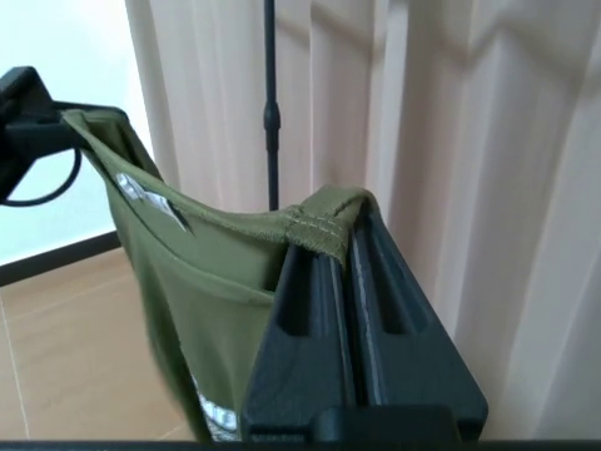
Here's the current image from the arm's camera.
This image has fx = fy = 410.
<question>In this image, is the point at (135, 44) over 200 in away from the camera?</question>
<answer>no</answer>
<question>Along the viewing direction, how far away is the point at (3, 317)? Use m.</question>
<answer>1.605 m</answer>
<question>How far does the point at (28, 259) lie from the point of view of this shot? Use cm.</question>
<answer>182.1 cm</answer>
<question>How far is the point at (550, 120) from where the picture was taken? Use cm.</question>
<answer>58.1 cm</answer>
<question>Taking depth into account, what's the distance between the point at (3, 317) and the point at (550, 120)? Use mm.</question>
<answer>1902 mm</answer>
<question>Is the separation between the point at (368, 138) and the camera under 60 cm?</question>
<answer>no</answer>
